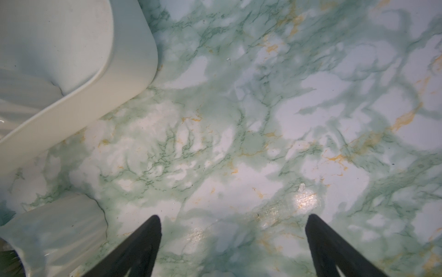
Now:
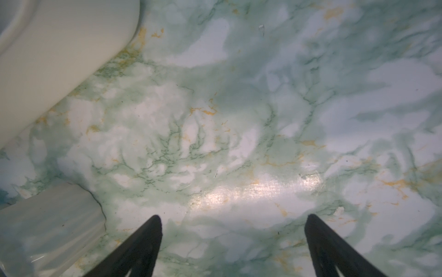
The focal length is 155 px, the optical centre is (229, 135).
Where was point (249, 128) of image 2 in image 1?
[226, 128]
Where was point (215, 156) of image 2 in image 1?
[203, 153]
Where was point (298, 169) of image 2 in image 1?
[265, 156]
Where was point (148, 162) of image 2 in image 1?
[148, 165]
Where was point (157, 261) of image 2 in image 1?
[156, 262]
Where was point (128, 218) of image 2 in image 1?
[128, 221]
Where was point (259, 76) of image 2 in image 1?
[230, 90]
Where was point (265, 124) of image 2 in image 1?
[238, 124]
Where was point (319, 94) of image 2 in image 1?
[271, 99]
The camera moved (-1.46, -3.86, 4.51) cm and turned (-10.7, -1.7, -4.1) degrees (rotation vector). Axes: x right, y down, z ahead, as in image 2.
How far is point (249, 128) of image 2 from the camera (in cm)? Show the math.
In image 1: (226, 128)
Lens distortion: small
Without the rotation = (226, 128) rotated by (10.7, 1.7, 4.1) degrees = (232, 98)
Shift in y = 98 - 128 = -30 px
Pixels from centre = 98 - 135 = -37 px
Depth = (focal length * move down - pixels from centre * move ahead) / shift = (155 * (-3.86) - (-37) * 4.51) / (-30) = (-598.3 - (-166.87)) / (-30) = -431.43 / (-30) = 14.4 cm
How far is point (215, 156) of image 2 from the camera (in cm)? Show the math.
In image 1: (203, 153)
Lens distortion: small
Without the rotation = (203, 153) rotated by (10.7, 1.7, 4.1) degrees = (208, 122)
Shift in y = 122 - 156 = -34 px
Pixels from centre = 122 - 135 = -13 px
Depth = (focal length * move down - pixels from centre * move ahead) / shift = (155 * (-3.86) - (-13) * 4.51) / (-34) = (-598.3 - (-58.63)) / (-34) = -539.67 / (-34) = 15.9 cm
